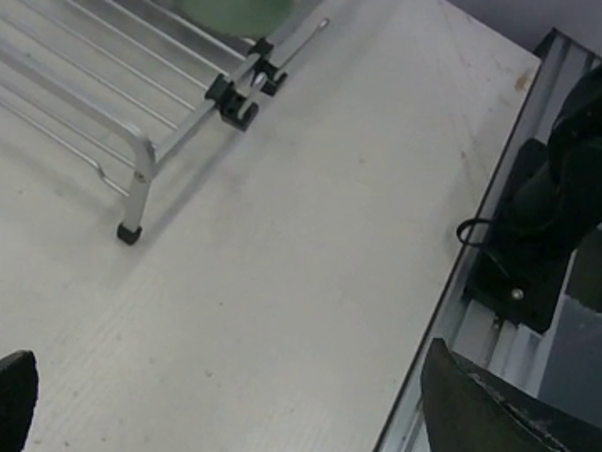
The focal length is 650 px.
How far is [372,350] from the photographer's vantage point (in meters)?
0.454

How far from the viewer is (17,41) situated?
1.647 feet

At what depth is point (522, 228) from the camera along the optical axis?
52.1 cm

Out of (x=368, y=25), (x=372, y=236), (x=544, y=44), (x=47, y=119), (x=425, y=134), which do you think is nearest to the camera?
(x=47, y=119)

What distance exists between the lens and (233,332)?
1.398 ft

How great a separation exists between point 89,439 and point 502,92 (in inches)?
20.37

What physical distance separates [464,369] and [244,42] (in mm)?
492

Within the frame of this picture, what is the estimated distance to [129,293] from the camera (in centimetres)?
41.7

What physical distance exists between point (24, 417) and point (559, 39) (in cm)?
74.6

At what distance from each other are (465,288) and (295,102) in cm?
21.1

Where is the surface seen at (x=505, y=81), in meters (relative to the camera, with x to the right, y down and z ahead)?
(0.207, -0.145, 0.687)

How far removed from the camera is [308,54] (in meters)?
0.610

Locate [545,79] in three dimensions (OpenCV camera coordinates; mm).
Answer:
(253, -150, 702)

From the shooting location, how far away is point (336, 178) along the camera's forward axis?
0.535 meters

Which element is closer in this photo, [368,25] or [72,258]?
[72,258]

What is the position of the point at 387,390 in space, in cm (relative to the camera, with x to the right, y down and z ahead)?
(5.8, 11.2, 44.0)

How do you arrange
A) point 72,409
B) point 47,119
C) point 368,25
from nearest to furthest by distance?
1. point 72,409
2. point 47,119
3. point 368,25

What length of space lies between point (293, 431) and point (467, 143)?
1.091 ft

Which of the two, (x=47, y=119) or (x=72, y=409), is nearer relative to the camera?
(x=72, y=409)

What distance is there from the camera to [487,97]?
662mm

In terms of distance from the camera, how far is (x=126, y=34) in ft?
1.783

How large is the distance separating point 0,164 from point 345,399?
0.282 meters

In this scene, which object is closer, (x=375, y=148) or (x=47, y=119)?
(x=47, y=119)
